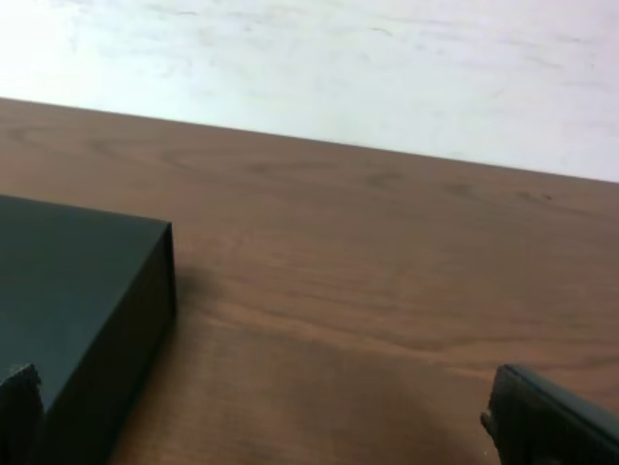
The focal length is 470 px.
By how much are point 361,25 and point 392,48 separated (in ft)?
0.14

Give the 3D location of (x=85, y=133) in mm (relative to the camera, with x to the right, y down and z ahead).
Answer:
(-280, -124, 563)

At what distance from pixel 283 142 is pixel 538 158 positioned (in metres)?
0.30

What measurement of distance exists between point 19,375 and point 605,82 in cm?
59.3

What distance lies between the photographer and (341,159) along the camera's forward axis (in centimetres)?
57.4

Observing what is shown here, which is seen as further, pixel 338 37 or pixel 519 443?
pixel 338 37

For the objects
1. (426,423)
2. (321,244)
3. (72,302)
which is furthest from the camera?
(321,244)

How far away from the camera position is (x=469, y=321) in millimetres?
368

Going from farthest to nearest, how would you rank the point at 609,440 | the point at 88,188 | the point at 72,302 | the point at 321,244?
the point at 88,188 > the point at 321,244 > the point at 72,302 > the point at 609,440

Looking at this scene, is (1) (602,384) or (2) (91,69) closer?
(1) (602,384)

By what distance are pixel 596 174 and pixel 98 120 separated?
2.013ft

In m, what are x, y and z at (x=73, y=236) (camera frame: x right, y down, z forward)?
(-0.138, 0.003, 0.263)

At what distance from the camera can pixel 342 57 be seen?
53.7cm

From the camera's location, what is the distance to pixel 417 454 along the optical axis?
0.27 metres

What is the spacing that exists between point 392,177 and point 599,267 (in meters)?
0.21

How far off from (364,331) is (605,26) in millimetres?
398

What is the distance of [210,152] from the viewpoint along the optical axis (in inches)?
21.84

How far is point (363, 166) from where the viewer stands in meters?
0.56

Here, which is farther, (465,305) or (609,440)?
(465,305)

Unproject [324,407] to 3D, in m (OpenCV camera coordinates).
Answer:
(0.008, 0.106, 0.289)

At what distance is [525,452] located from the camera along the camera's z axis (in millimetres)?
87

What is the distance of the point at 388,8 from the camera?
1.654 ft

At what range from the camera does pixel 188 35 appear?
549 millimetres
